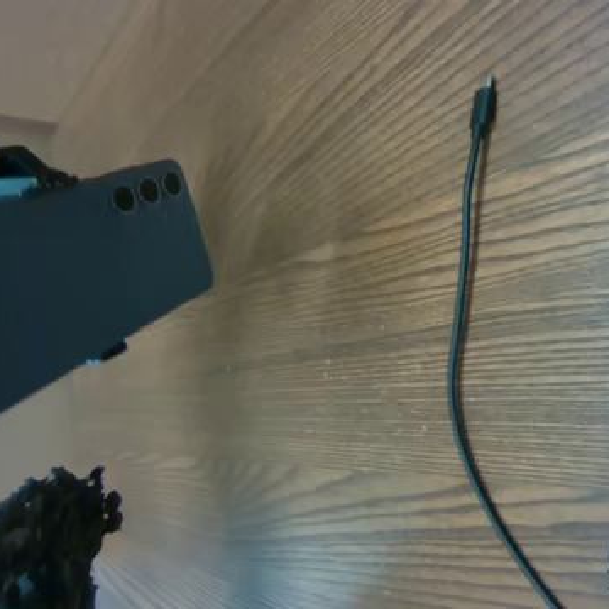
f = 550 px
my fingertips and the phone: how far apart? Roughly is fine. Roughly 19 centimetres.
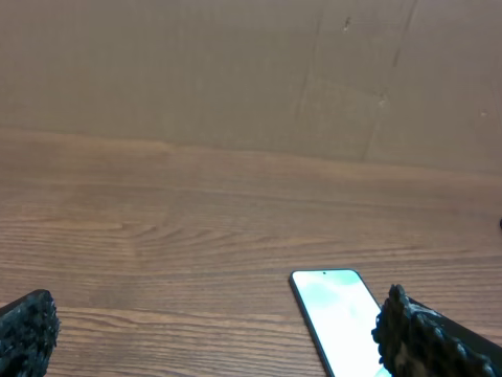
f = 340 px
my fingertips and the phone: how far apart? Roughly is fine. Roughly 26 centimetres.
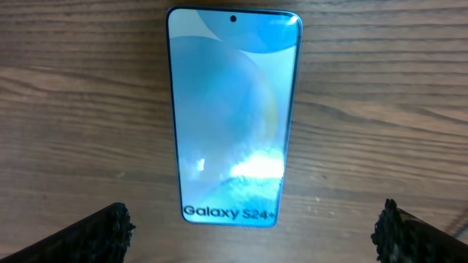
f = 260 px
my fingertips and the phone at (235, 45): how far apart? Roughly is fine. Roughly 10 centimetres.
